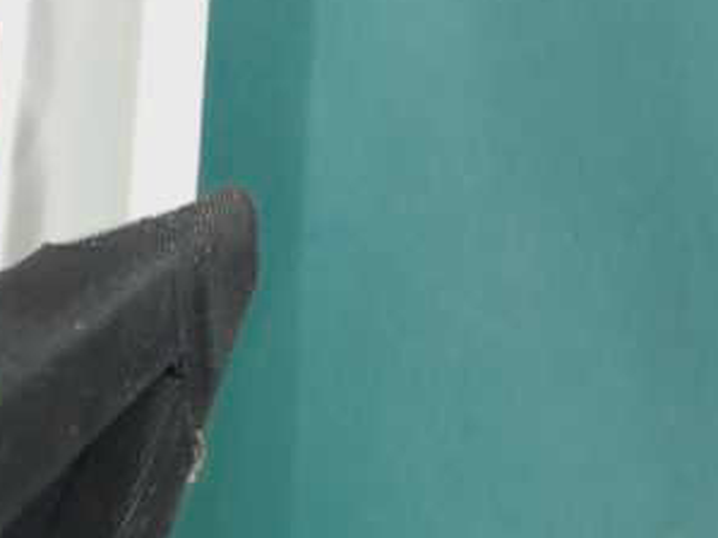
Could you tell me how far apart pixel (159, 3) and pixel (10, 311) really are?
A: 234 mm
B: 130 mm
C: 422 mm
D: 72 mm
B
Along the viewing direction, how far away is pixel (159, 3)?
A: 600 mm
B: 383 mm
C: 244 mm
C
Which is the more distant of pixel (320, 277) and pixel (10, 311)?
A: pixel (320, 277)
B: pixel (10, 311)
A
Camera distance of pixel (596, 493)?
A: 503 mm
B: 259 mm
B
